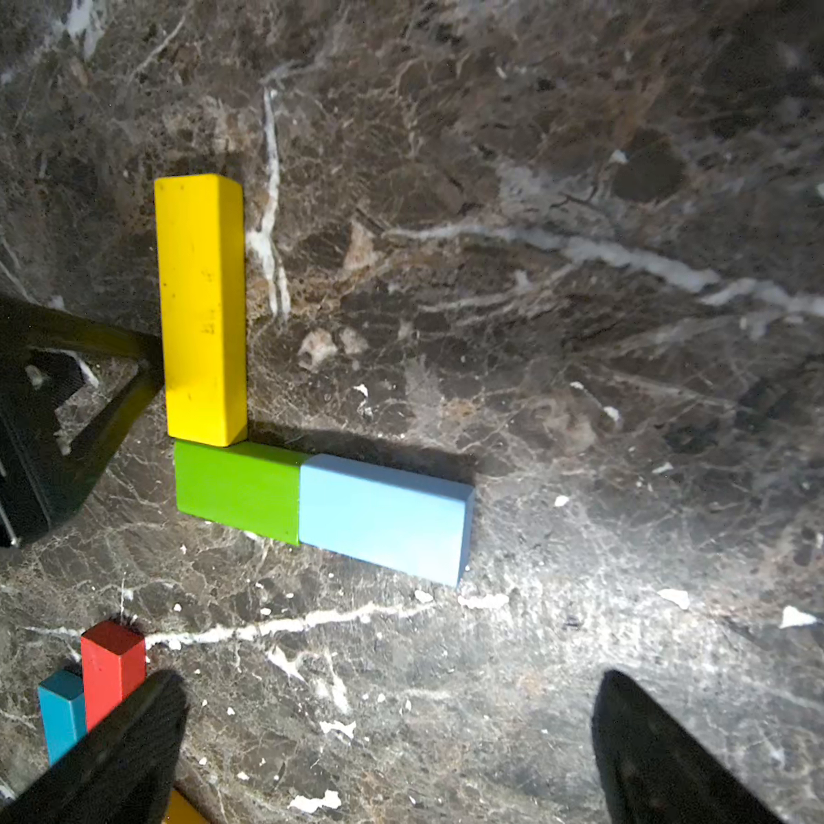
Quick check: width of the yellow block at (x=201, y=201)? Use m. roughly 0.03 metres
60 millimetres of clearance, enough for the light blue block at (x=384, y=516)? Yes
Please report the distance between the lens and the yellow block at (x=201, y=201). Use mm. About 161 millimetres from the camera.
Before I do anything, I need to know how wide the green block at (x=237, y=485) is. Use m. 0.03 metres
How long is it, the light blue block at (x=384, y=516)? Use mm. I'd say 60 millimetres.
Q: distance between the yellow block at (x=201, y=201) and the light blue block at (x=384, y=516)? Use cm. Estimated: 12 centimetres.
